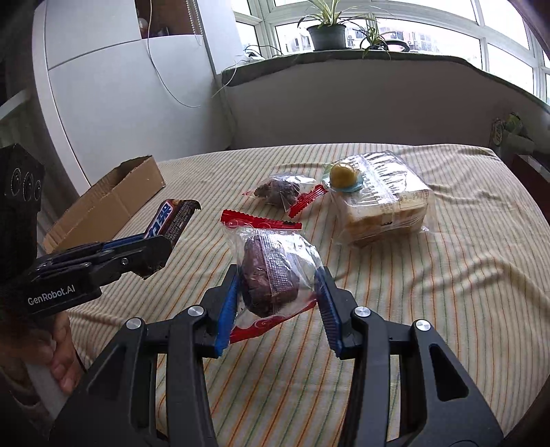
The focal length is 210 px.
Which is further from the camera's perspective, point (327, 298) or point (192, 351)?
point (327, 298)

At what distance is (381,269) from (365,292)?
0.081 ft

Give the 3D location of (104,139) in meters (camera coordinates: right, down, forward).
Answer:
(-0.404, -0.184, 0.351)

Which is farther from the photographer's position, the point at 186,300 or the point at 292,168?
the point at 292,168

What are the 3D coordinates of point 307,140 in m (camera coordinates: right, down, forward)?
(0.115, -0.288, 0.748)

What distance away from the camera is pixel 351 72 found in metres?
0.53

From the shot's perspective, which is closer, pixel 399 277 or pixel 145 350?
pixel 145 350

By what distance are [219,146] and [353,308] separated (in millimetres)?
819

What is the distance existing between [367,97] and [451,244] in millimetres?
615

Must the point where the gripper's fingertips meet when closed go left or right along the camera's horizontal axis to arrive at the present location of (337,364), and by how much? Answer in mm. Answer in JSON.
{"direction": "right", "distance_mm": 36}

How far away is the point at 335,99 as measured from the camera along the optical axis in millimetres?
612

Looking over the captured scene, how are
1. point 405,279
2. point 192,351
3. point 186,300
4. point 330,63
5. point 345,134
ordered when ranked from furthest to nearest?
point 345,134 → point 330,63 → point 186,300 → point 405,279 → point 192,351

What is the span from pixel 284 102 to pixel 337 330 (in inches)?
29.92

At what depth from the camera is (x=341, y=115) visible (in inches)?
25.27

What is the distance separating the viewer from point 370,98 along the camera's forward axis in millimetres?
566

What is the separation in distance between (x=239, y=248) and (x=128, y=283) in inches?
6.60

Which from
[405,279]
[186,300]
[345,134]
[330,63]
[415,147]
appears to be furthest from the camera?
[345,134]

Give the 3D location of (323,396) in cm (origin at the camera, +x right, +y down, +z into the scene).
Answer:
(2.7, 10.2, 8.7)

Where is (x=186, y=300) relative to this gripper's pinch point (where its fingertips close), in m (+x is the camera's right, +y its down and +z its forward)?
(-0.076, 0.033, 0.028)

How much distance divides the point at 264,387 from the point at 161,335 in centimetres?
7.6

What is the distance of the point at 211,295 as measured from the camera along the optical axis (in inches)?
3.56

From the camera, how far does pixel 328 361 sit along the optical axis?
10.4 cm

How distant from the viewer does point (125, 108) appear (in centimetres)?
38.7

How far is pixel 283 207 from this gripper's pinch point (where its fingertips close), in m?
0.11

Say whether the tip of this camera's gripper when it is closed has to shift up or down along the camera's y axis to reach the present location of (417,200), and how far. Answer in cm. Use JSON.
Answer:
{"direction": "up", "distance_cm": 5.1}

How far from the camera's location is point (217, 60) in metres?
0.67

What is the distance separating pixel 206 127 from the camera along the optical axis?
0.70m
